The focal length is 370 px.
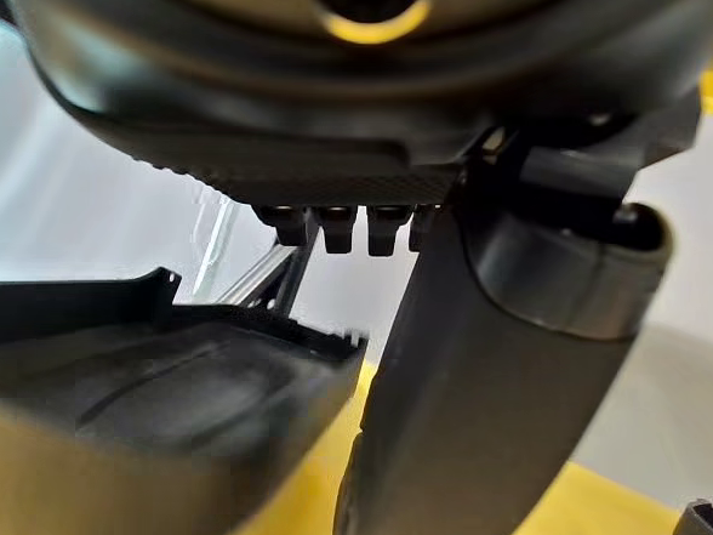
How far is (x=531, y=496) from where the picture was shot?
66 mm

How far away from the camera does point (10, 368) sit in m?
0.083

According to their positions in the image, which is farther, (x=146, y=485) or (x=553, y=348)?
(x=146, y=485)

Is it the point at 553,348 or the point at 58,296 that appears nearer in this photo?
the point at 553,348

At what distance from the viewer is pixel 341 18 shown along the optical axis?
4.3 centimetres

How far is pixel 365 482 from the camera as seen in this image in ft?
0.241

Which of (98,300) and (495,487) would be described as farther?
(98,300)

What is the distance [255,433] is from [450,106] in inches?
3.42

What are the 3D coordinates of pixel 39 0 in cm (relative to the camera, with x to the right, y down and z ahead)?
(-3.7, -3.1, 4.3)

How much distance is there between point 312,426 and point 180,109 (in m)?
0.093

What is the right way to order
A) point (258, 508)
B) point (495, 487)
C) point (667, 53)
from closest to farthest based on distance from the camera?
point (667, 53)
point (495, 487)
point (258, 508)

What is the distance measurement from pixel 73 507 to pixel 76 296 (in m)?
0.058

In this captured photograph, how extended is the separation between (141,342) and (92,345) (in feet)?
0.045

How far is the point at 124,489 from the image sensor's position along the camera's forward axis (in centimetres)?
7.5

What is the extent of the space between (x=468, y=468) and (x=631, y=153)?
0.186 feet

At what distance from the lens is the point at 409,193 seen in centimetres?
7.4

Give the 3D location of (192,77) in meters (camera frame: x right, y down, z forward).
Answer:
(-0.020, -0.024, 0.047)

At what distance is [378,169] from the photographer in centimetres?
6.1

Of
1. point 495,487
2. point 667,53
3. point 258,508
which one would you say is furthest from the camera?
point 258,508

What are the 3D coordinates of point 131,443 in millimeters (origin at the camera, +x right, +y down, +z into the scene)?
(-48, 38, 79)

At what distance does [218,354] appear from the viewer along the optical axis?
124 mm

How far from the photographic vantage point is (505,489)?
0.215 feet

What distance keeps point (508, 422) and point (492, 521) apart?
2.4cm
